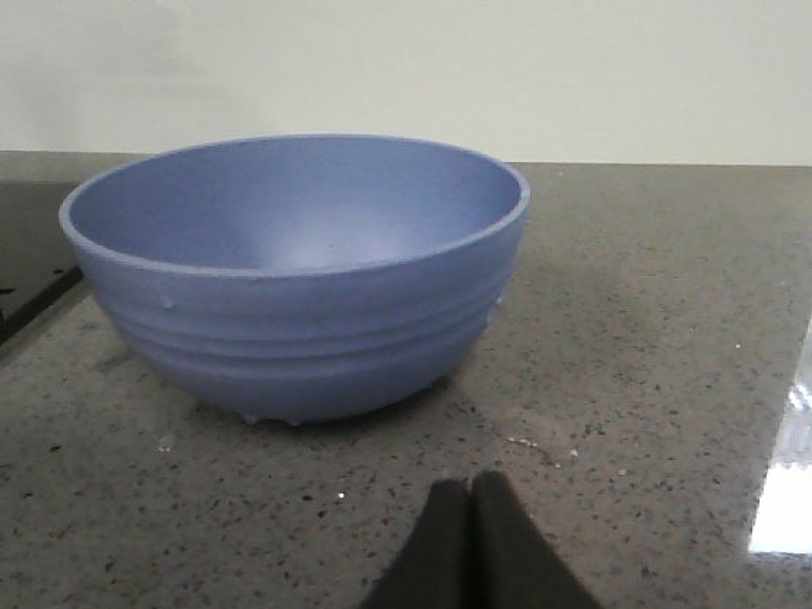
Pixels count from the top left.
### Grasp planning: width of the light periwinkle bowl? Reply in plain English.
The light periwinkle bowl is approximately 0.122 m in width.

